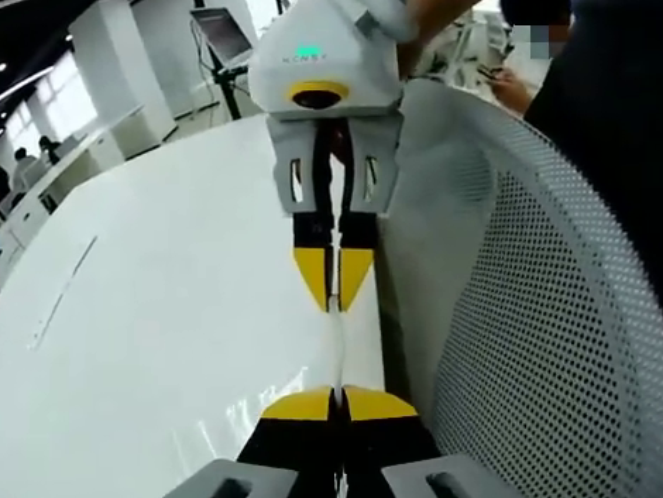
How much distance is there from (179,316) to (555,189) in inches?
14.46

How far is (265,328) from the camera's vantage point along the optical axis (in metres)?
0.277

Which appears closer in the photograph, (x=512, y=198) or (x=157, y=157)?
(x=512, y=198)

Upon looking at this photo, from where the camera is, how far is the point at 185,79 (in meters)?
3.981

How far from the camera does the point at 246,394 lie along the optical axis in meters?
0.230

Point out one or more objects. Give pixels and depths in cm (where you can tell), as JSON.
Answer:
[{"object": "bag", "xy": [337, 351]}, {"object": "white table", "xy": [155, 333], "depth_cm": 29.5}]

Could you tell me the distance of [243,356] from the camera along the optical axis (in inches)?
10.17

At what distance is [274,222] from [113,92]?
4693 mm

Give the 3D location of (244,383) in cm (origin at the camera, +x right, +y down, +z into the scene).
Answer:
(-7.7, 11.8, 23.8)

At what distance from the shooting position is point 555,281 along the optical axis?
0.135m

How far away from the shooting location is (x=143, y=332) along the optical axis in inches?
11.83

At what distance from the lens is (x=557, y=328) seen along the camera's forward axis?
12.5cm

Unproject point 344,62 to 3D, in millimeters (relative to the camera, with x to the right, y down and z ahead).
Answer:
(5, -71, 99)

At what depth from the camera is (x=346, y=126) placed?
0.548 feet

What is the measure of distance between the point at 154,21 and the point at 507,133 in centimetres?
561.7

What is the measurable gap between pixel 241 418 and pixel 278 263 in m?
0.176

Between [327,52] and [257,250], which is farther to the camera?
[257,250]

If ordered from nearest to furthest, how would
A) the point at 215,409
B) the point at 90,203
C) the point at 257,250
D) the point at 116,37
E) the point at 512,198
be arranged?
the point at 512,198
the point at 215,409
the point at 257,250
the point at 90,203
the point at 116,37
